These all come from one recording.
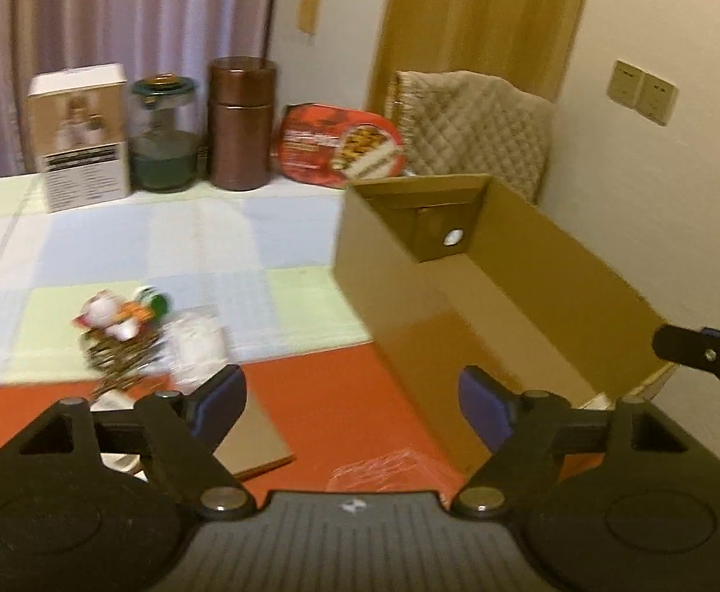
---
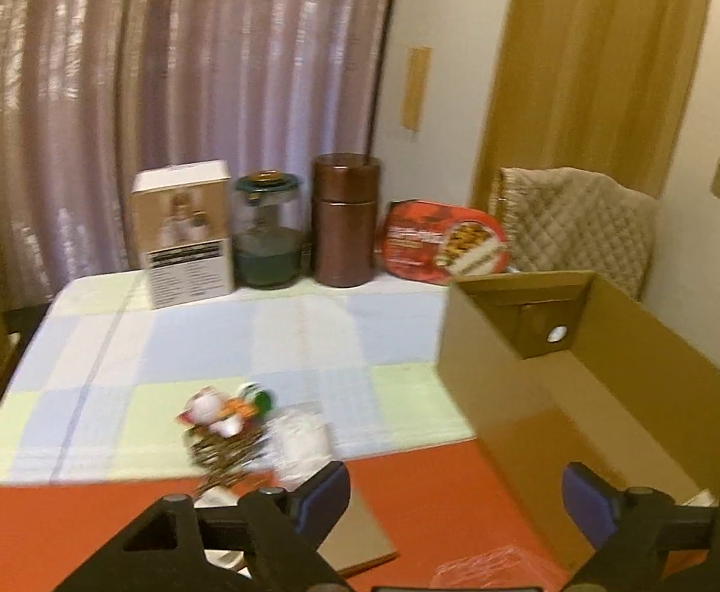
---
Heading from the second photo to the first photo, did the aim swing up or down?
Down
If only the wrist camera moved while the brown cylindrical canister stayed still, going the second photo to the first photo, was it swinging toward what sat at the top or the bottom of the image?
The bottom
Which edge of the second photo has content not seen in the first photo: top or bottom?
Top
